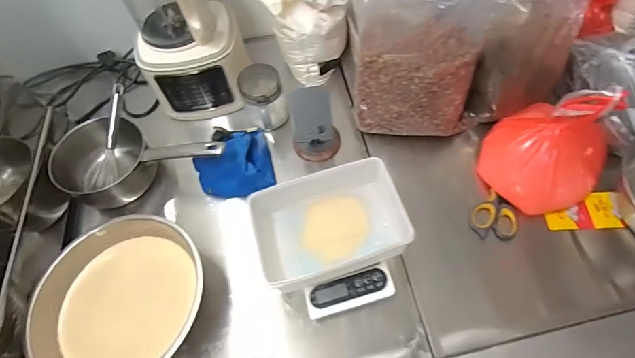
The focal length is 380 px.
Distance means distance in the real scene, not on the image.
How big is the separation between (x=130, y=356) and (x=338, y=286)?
0.330 m

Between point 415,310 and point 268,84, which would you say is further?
point 268,84

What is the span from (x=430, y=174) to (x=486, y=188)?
0.126m

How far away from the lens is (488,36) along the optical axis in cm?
60.2

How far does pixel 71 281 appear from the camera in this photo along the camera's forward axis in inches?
24.53

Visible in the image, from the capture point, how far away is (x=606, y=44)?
0.679 m

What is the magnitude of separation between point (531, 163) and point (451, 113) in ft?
0.515

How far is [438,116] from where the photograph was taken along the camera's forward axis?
67.4 centimetres

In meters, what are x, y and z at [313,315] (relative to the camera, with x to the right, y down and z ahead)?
(-0.005, 0.202, 0.591)

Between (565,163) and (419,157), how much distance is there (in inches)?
10.24

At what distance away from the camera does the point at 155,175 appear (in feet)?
2.454

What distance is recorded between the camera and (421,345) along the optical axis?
0.570 metres

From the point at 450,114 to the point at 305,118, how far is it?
0.863 feet

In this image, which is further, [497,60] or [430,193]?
[430,193]

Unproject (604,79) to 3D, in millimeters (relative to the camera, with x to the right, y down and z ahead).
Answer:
(513, -177, 648)

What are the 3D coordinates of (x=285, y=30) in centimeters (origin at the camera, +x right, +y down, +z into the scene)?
(-6.1, -29.4, 74.2)

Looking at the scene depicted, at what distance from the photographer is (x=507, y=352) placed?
1.786 feet

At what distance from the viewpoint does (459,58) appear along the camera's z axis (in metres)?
0.605

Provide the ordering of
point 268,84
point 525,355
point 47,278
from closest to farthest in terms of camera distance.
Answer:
point 525,355, point 47,278, point 268,84

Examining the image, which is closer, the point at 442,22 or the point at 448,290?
the point at 442,22

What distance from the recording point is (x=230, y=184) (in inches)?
26.94

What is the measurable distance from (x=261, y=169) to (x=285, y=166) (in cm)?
17.6

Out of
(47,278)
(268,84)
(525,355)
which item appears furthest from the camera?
(268,84)
